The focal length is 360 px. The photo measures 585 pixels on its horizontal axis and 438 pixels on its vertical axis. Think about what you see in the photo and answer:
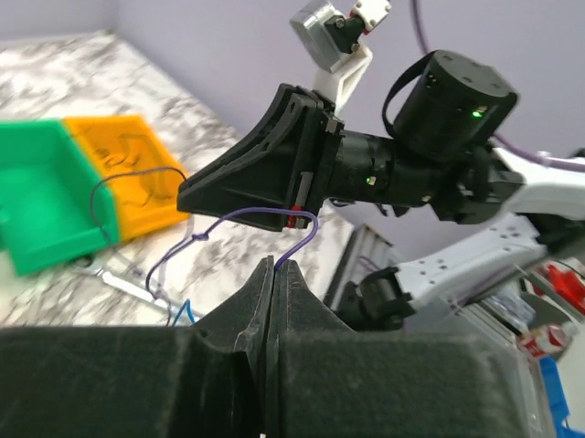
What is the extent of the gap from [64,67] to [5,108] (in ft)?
0.55

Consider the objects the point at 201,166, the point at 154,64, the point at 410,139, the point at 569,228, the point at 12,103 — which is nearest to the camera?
the point at 410,139

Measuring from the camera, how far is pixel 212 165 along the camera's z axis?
270 millimetres

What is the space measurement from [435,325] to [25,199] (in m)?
0.77

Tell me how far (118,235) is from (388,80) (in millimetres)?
550

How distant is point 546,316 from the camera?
3.469 ft

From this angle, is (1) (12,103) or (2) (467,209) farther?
(1) (12,103)

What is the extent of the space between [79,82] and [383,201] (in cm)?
64.0

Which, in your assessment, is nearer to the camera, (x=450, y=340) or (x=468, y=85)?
(x=450, y=340)

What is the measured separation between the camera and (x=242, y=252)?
615 millimetres

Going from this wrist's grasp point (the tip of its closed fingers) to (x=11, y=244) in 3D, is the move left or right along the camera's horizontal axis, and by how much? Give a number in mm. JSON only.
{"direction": "left", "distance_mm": 290}

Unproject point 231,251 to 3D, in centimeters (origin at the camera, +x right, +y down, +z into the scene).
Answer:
(-10.6, 4.7, 60.3)

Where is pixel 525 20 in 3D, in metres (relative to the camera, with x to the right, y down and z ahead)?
(0.365, -0.322, 0.561)

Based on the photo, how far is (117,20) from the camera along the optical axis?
817 mm

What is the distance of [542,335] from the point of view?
0.89 m

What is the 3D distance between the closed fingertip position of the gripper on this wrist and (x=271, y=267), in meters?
0.02

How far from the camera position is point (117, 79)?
2.353 ft

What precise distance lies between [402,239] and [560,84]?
0.42m

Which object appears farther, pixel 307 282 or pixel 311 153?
pixel 307 282

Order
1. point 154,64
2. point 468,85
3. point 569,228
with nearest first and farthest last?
point 468,85 → point 569,228 → point 154,64

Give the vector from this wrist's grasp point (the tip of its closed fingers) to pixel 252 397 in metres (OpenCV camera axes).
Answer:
(0.000, 0.009, -0.092)

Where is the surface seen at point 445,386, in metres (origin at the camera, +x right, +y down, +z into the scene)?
(0.013, 0.014, 0.030)

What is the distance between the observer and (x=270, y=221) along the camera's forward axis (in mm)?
278

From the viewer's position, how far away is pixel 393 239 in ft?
2.84

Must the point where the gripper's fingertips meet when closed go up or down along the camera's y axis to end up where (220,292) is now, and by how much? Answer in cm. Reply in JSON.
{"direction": "down", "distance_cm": 8.6}

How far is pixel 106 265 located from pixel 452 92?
1.465 ft

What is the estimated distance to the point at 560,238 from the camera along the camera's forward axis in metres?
0.45
